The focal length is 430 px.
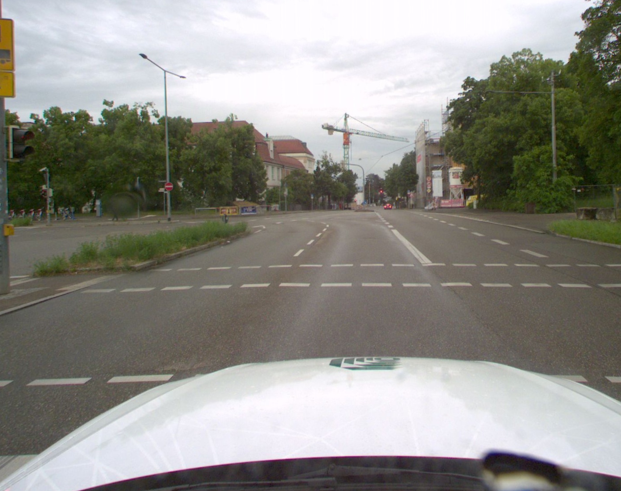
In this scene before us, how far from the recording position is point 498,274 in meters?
8.26

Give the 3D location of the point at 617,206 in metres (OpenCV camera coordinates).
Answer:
(16.74, -1.99, 21.70)

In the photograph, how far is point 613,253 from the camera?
35.6 ft

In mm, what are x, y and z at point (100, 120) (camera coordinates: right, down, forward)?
(-27428, -16524, 59138)

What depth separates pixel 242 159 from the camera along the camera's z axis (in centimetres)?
5874

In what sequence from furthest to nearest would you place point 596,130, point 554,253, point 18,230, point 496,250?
point 18,230, point 596,130, point 496,250, point 554,253

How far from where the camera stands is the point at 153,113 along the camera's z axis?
53895mm

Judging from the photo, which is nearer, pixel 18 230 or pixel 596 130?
pixel 596 130

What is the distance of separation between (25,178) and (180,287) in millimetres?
52081

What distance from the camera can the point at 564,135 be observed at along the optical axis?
33.2 m

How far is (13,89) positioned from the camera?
315 inches

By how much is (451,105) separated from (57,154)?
4405 cm

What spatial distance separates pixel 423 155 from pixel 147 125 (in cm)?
4492

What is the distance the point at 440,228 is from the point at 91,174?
1832 inches

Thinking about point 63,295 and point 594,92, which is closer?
point 63,295

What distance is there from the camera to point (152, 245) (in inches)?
454

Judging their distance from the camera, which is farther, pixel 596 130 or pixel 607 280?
pixel 596 130

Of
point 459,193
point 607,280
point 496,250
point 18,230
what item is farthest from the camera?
point 459,193

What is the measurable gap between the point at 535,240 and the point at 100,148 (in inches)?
2316

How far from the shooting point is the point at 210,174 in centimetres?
5104

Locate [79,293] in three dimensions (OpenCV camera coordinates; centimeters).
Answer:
(-384, 76, 797)

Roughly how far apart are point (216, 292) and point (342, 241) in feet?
26.6

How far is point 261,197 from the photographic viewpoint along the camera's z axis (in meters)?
65.8
